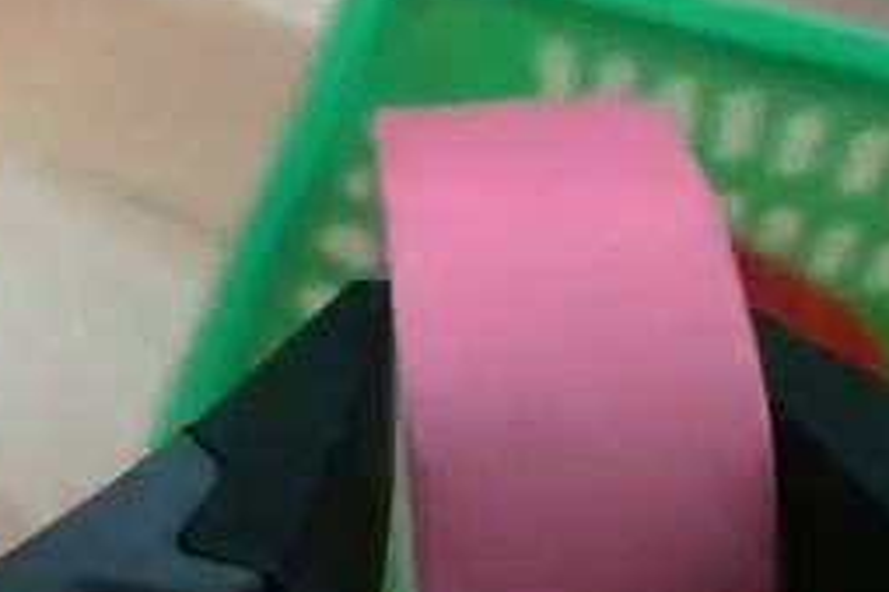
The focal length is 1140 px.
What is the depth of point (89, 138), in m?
0.193
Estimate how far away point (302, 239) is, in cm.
11.9
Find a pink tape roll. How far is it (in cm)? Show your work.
Pixel: (579, 376)
Edge pixels: (411, 457), (767, 430)
Size in the image = √((767 - 411)² + (457 - 430)²) = 357 px
True size ≈ 2.5 cm
Depth = focal length × true size / size in the image = 1140 × 2.5 / 357 = 8.0 cm
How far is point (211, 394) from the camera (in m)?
0.113
